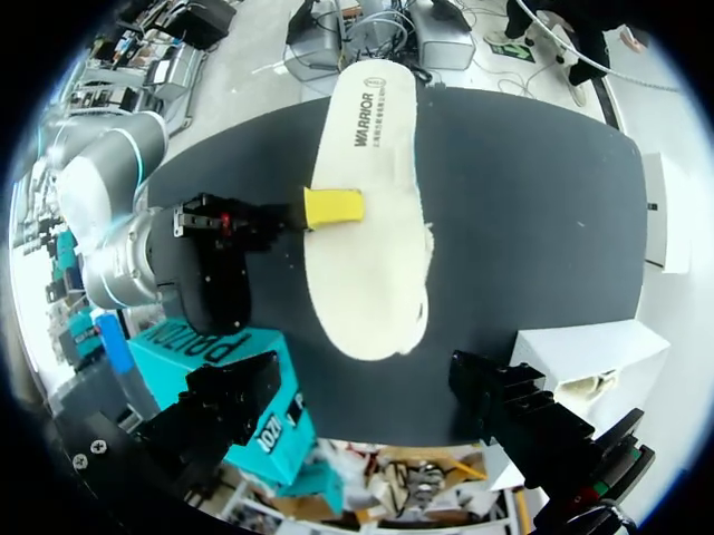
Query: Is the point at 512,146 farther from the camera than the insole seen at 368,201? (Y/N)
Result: Y
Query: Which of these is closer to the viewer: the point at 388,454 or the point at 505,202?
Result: The point at 505,202
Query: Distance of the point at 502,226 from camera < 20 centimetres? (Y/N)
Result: N
